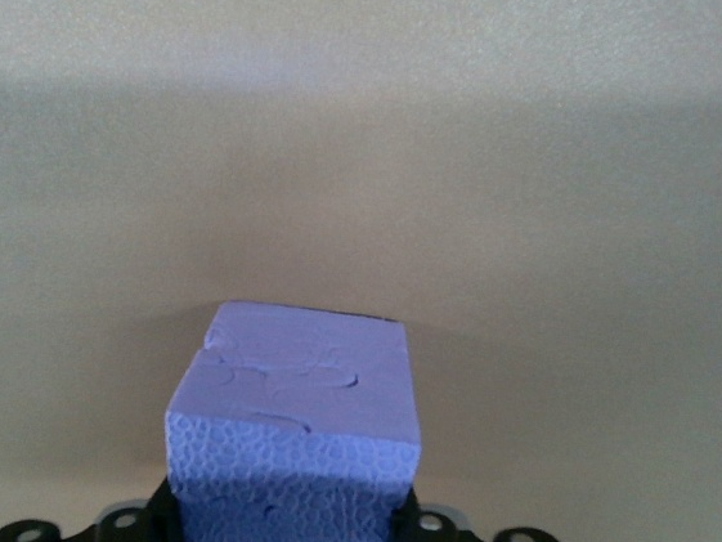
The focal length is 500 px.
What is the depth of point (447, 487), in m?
0.194
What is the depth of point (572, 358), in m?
0.168
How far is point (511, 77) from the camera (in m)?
0.133
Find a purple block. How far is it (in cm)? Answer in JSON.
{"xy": [291, 426], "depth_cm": 11.0}
